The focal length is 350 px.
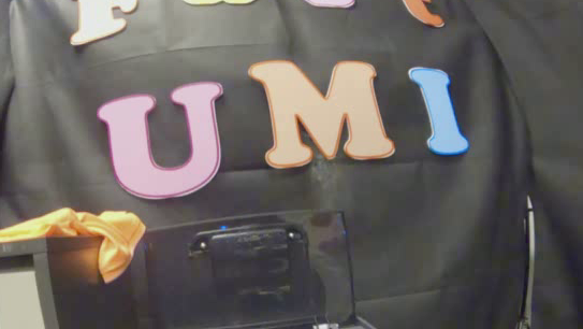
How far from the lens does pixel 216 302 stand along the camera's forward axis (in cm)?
54.0

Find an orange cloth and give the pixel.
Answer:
(16, 237)

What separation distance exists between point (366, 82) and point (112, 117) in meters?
0.716

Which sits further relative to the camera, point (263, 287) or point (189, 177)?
point (189, 177)

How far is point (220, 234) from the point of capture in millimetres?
563

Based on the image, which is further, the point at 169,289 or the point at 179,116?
the point at 179,116

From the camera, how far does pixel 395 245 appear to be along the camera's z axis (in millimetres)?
931

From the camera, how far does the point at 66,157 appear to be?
2.597ft

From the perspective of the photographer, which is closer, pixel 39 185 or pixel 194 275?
pixel 194 275

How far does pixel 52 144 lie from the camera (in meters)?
0.793

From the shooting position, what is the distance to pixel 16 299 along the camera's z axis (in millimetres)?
215

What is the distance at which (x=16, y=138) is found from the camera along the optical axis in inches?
29.87

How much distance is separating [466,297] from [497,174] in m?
0.470

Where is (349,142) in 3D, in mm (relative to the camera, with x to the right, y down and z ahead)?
(158, -73, 956)

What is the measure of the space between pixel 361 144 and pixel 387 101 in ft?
0.637

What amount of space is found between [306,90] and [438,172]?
46.8 centimetres

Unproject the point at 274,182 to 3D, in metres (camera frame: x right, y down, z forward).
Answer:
(-0.043, 0.051, 0.888)

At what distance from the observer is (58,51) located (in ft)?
2.842
